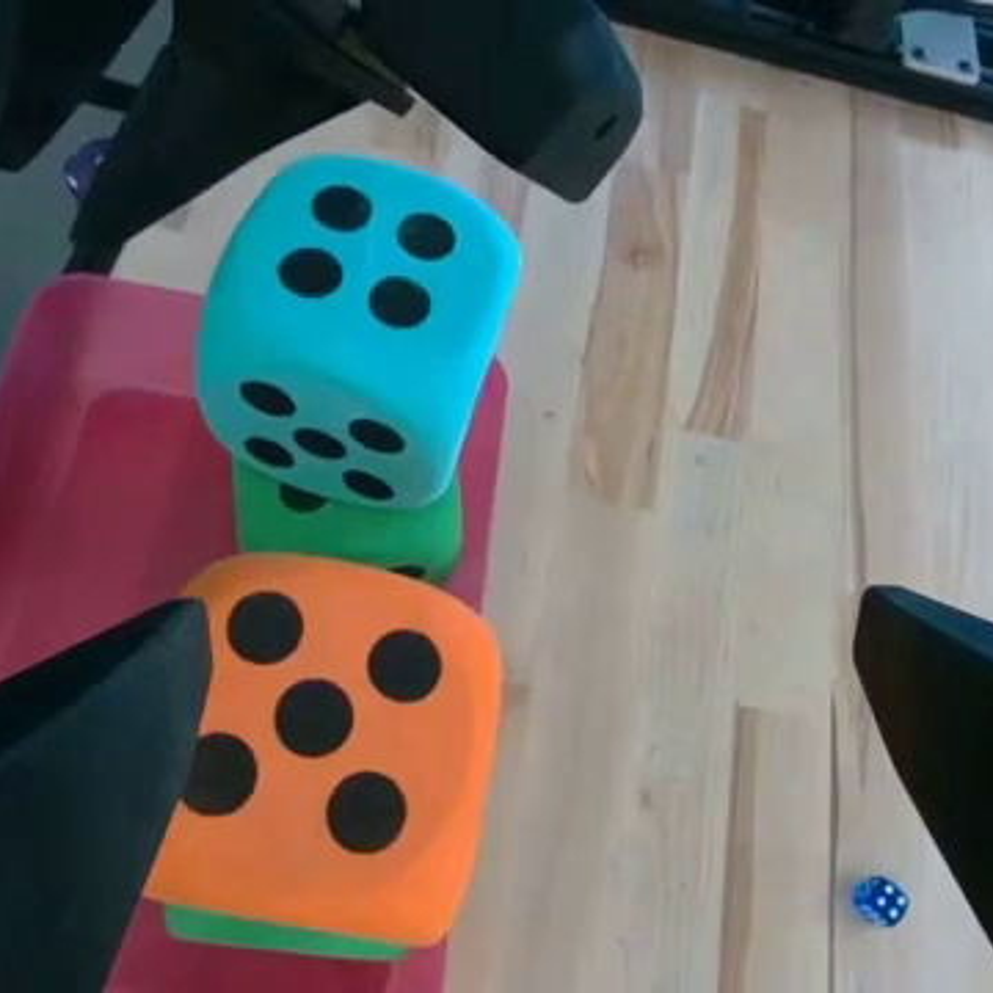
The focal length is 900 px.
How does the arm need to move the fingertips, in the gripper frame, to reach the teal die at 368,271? 3.9 cm to the left, 2.6 cm up and 15.8 cm forward in the gripper frame.
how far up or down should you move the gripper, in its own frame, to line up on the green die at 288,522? The TCP, moving up or down in the tool frame to center on the green die at 288,522, needs to go 5.9 cm down.
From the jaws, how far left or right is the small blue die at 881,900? Close to 15.0 cm to the right.
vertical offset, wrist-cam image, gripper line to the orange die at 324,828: Estimate: 7.5 cm down.
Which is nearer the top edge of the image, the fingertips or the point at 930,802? The fingertips are nearer the top of the image than the point at 930,802.
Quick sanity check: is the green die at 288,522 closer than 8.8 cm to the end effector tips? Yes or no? No.
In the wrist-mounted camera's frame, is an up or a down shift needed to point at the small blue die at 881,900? Head down to aim at the small blue die at 881,900.
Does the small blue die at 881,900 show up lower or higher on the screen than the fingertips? In the image, the small blue die at 881,900 appears lower than the fingertips.
